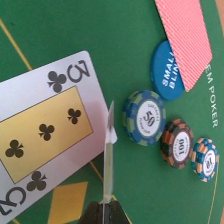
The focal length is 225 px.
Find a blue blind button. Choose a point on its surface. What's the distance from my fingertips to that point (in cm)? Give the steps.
Where the fingertips would meet: at (105, 213), depth ≈ 9.5 cm
Blue blind button: at (165, 75), depth ≈ 18.2 cm
Forward = object depth - fingertip depth = 18.2 - 9.5 = 8.7 cm
Right of the fingertips ≈ 5.0 cm
Down from the fingertips ≈ -8.2 cm
Distance = sqrt(forward^2 + right^2 + down^2) = sqrt(8.7^2 + 5.0^2 + (-8.2)^2) = 13.0 cm
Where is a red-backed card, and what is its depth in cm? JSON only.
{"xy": [185, 38], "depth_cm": 19.6}
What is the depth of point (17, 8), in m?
0.108
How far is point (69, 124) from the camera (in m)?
0.132
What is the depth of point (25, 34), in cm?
11.1
